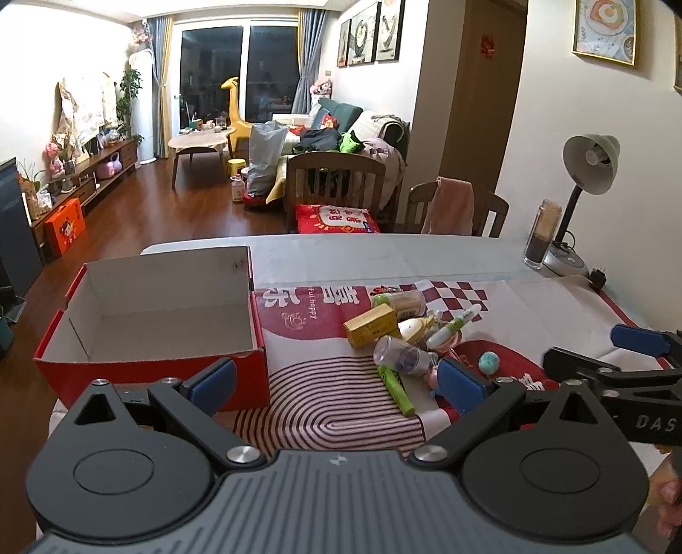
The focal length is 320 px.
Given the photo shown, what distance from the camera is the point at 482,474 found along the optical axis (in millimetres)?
47

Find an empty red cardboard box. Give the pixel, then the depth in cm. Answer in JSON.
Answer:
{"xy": [162, 315], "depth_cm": 45.9}

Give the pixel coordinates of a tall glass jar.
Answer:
(541, 235)

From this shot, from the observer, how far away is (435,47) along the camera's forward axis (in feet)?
5.42

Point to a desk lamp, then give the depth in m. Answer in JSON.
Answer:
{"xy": [583, 188], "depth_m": 0.543}

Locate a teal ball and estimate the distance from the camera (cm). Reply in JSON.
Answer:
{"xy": [489, 361], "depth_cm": 41.5}

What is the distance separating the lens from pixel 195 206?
261.8cm

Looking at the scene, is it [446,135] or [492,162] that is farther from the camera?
[492,162]

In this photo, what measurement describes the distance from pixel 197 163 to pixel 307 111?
179.1cm

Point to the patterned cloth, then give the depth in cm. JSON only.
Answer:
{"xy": [341, 409], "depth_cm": 36.7}

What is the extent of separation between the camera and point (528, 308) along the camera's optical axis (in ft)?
1.88

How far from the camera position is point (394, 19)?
1.89 metres

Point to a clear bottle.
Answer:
(398, 356)

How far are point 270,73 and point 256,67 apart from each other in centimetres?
23.0

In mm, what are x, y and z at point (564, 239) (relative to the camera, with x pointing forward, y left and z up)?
(818, -715, 143)

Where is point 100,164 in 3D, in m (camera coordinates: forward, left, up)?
(2.587, 2.572, 1.306)

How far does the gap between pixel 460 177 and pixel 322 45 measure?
317.4cm

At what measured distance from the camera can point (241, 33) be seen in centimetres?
339.9

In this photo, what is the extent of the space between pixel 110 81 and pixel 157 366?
4309 millimetres

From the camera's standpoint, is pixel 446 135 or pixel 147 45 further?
pixel 147 45

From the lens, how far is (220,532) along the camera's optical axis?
0.04 metres

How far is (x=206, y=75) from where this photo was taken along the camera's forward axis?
12.063 ft

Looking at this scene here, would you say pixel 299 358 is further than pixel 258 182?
No
